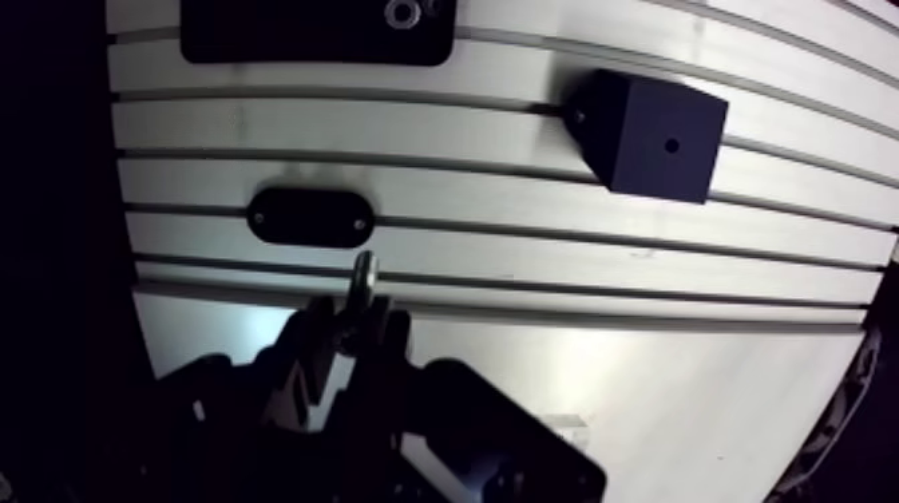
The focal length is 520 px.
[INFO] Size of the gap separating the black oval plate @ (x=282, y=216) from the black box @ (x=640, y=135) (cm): 15.9
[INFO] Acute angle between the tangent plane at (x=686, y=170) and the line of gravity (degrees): 88
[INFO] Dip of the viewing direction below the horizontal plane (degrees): 65
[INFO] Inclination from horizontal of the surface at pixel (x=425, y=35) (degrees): 9
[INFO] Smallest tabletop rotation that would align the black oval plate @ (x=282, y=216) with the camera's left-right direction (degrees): 5
